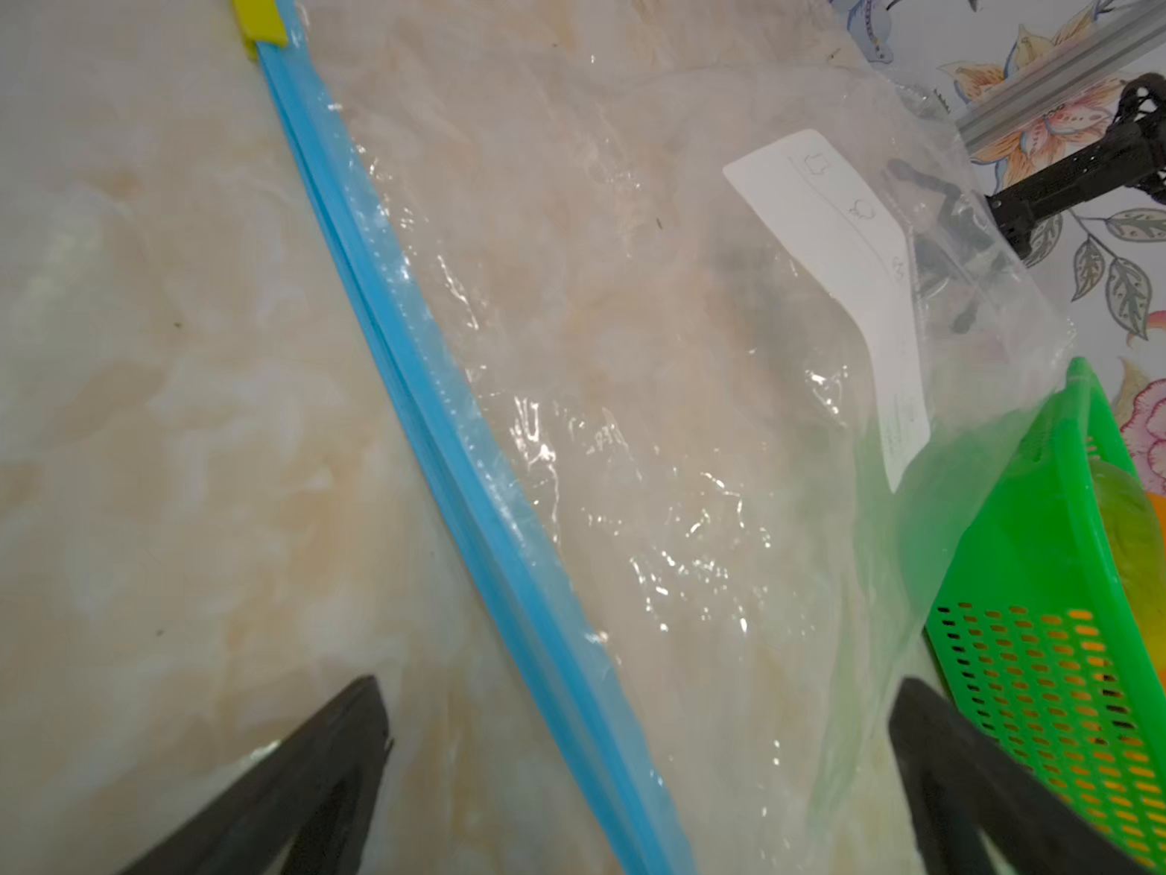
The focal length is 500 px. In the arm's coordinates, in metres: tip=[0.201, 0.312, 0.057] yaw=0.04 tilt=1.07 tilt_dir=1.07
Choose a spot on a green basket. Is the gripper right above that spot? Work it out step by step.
Green basket: pixel (1046, 668)
Spot straight below the gripper: (517, 696)
Offset right in the image: about 0.247 m
Offset up in the image: about 0.004 m
Image right, in the arm's axes = (cos(yaw), sin(yaw)) = (cos(0.04), sin(0.04)) = (0.999, 0.040)
Image up, in the arm's axes = (-sin(yaw), cos(yaw)) = (-0.040, 0.999)
Move = offset right * image right + offset up * image up = 0.247 * (0.999, 0.040) + 0.004 * (-0.040, 0.999) = (0.247, 0.014) m
Goal = tip + move = (0.201, 0.312) + (0.247, 0.014) = (0.448, 0.326) m
Distance to move = sqrt(0.247^2 + 0.014^2) = 0.247 m
Lined up (within 0.02 m)? 0.247 >= 0.02, so no
